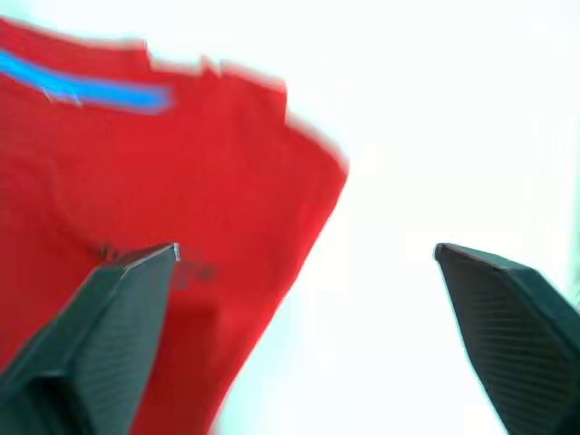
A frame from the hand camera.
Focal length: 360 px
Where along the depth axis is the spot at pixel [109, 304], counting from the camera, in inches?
About 2.5 in
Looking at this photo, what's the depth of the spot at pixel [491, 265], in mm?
About 75 mm
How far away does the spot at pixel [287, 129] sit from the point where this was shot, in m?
About 0.197 m
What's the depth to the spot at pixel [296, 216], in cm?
About 17.5 cm
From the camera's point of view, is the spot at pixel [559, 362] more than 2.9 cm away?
Yes
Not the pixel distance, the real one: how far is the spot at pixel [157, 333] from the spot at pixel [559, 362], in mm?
About 81 mm
